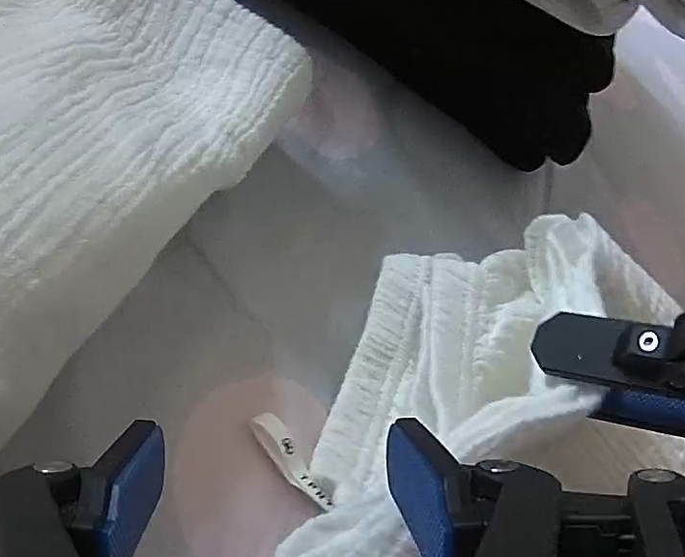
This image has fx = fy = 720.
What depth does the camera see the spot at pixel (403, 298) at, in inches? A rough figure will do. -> 10 in from the camera.
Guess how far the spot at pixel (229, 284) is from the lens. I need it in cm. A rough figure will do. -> 24 cm from the camera.
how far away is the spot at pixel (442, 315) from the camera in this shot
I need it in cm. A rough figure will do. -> I'd estimate 24 cm.
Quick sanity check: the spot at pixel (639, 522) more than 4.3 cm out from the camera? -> Yes.
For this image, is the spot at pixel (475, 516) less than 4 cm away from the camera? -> No.
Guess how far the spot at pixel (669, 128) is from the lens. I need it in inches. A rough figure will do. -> It's 24 in away.
